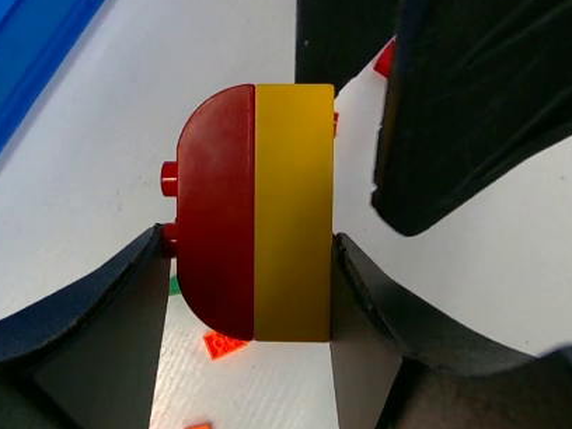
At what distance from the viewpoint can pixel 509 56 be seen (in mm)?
96

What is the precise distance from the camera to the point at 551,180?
374 millimetres

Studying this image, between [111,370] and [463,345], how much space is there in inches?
2.21

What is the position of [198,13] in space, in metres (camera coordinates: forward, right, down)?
(0.384, -0.063, -0.145)

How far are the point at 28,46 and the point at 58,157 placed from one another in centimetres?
7.4

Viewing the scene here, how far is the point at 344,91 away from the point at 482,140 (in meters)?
0.28

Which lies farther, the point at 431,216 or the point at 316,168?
the point at 316,168

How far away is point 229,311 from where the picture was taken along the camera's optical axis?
0.451 ft

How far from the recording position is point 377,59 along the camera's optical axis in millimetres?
372

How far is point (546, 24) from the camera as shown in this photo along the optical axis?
92 millimetres

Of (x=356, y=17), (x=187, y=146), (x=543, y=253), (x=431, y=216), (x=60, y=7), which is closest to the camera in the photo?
(x=431, y=216)

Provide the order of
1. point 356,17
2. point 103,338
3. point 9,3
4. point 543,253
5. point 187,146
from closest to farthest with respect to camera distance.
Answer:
1. point 103,338
2. point 187,146
3. point 356,17
4. point 9,3
5. point 543,253

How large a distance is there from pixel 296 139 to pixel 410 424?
81mm

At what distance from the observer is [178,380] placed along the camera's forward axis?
342mm

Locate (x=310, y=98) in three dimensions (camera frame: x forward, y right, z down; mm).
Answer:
(132, 6, -28)

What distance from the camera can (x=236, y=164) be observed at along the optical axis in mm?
134

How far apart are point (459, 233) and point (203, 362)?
184mm

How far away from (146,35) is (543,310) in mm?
325

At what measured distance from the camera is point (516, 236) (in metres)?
0.37

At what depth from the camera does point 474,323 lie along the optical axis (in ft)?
1.17

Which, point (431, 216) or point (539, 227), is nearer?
point (431, 216)

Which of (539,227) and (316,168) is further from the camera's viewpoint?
(539,227)

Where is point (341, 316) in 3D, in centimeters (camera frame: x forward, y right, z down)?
(12.0, 1.2, 2.2)
